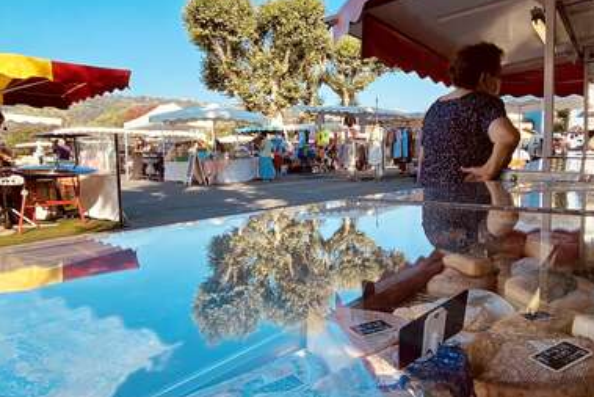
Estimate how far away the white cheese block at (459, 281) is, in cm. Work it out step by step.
Edge pixels: (426, 287), (493, 278)
True size ~ 16.0 cm
Size in the image = sqrt((493 - 426)**2 + (287 - 278)**2) = 68 px
Focal length ~ 480 px
Depth = focal length * true size / size in the image = 480 * 16.0 / 68 = 112.9 cm
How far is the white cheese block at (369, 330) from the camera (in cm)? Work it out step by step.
Edge pixels: (333, 314), (402, 325)
True size ~ 12.4 cm
Size in the image = sqrt((402 - 333)**2 + (325 - 314)**2) = 70 px
Depth = focal length * true size / size in the image = 480 * 12.4 / 70 = 85.0 cm
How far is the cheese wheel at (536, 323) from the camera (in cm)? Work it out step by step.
Edge pixels: (491, 325), (571, 325)
True size ~ 16.6 cm
Size in the image = 571 - 491 = 80 px
Depth = focal length * true size / size in the image = 480 * 16.6 / 80 = 99.6 cm
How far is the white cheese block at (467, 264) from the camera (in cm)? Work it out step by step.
Edge pixels: (442, 262), (492, 268)
True size ~ 12.1 cm
Size in the image = sqrt((492 - 442)**2 + (268 - 262)**2) = 50 px
Depth = focal length * true size / size in the image = 480 * 12.1 / 50 = 116.2 cm
